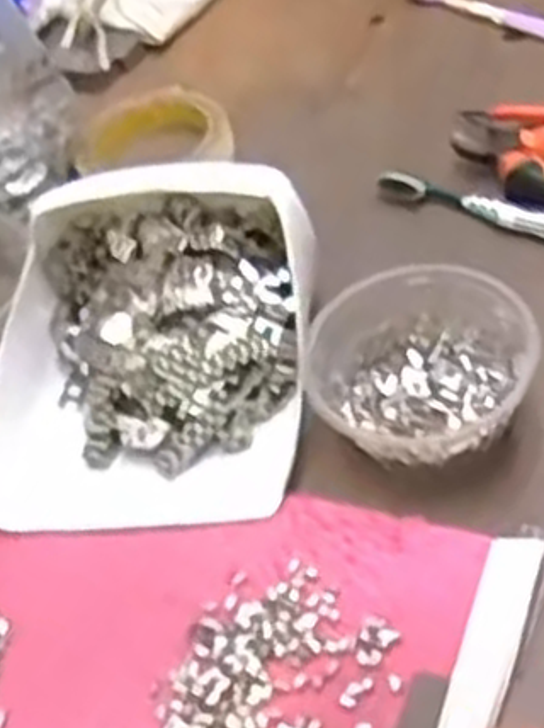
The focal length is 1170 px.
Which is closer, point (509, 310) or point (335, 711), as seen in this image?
point (335, 711)

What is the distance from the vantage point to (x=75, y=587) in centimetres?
53.6

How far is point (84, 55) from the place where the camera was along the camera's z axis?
0.823m

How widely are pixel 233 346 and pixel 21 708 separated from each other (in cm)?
18.0

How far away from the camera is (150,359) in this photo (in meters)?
0.572

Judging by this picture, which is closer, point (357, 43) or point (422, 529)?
point (422, 529)

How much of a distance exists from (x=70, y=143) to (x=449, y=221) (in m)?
0.246

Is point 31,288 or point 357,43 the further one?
point 357,43

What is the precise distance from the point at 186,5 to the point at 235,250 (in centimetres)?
33.2

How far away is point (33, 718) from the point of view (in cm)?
50.1

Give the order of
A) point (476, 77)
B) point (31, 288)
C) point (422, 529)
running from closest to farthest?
1. point (422, 529)
2. point (31, 288)
3. point (476, 77)

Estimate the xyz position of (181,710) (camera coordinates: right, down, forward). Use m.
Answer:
(-0.034, 0.133, 0.485)

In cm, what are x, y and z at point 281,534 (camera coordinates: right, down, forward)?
(0.5, 7.4, 53.1)

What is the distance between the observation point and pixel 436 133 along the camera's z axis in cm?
70.8

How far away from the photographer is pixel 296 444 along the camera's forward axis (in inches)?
21.72

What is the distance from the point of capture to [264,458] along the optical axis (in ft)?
1.828

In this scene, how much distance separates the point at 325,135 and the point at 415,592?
325 mm

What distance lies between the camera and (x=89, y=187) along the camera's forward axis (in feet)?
1.974

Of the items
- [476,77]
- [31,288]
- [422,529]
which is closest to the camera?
[422,529]

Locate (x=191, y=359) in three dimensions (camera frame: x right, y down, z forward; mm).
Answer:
(-38, -3, 573)

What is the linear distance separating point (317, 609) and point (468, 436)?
0.097 meters

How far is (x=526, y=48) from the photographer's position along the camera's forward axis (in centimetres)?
75.9
